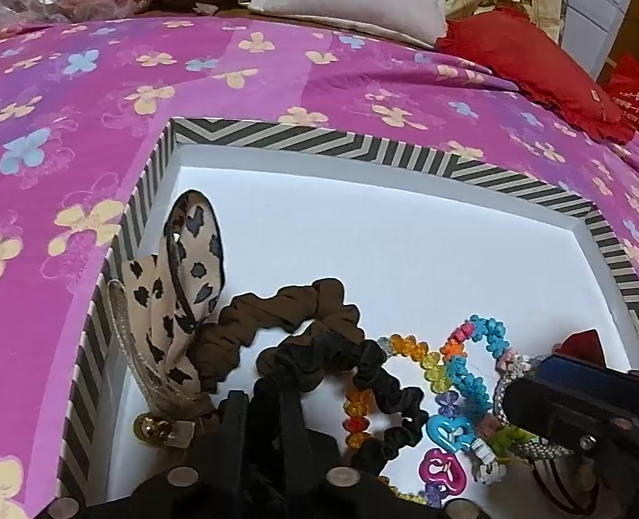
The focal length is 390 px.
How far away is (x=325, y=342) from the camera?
5.45 inches

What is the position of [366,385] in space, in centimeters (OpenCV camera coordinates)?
(1.9, 4.7, 14.1)

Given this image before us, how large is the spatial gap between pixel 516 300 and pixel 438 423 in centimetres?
10.5

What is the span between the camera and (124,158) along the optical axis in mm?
227

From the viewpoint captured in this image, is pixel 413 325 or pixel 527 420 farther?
pixel 413 325

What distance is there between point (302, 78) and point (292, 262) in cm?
21.1

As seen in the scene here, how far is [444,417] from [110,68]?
418 millimetres

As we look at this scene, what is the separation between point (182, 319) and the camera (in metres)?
0.116

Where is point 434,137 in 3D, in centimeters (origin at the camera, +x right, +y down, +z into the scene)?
(10.6, -11.1, 33.0)

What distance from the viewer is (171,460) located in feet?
0.395

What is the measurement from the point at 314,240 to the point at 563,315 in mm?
173

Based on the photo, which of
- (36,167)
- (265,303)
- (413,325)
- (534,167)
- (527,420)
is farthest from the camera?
(534,167)

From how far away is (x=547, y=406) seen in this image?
10.8 cm

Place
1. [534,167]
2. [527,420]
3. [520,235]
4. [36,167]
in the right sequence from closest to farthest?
[527,420] < [36,167] < [520,235] < [534,167]

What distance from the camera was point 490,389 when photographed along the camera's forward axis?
0.172 metres

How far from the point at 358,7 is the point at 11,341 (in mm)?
771

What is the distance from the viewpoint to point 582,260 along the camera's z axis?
0.874 feet

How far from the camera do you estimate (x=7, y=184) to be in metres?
0.193

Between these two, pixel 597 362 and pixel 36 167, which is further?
pixel 36 167

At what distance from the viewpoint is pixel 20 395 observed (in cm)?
12.0

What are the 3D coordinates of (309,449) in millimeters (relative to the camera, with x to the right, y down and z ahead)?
(-1, 46, 85)

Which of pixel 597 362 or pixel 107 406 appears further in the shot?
pixel 597 362

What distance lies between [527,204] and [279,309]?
0.719 feet
